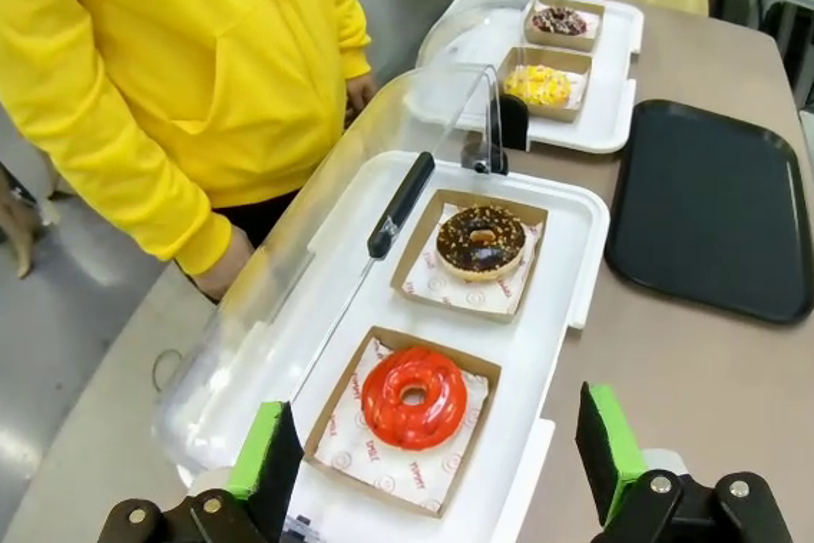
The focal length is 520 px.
Q1. Check this for me: is the donut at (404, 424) wider than 4.5 cm?
A1. yes

Q2. Would carrying the donut to the white tray at (599, 131) move it farther from the camera or closer to the camera?
A2. farther

Q3. Pretend the robot grabs the black tray at (710, 228) and brings it to the donut. Does the gripper carry it left or right in the frame?
A3. left

